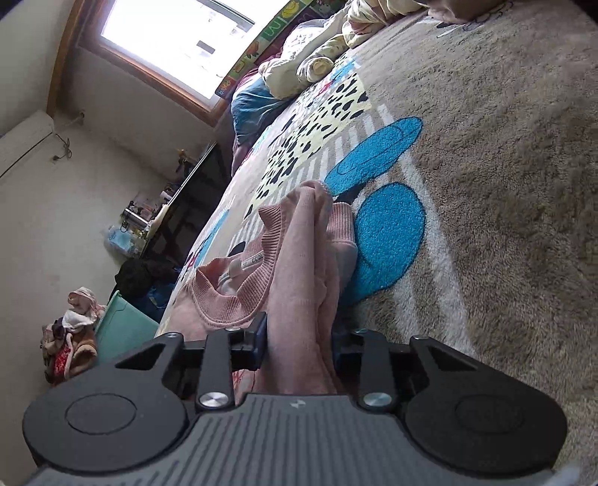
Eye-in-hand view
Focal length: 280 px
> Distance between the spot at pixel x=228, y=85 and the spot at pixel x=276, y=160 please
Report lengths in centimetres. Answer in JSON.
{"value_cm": 139.4}
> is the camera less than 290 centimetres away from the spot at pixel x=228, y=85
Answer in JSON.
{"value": true}
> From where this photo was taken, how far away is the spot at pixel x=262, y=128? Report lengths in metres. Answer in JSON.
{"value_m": 1.275}
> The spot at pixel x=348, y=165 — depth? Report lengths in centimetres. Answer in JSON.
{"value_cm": 25.9}
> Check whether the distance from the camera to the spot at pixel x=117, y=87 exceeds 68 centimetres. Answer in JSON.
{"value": true}
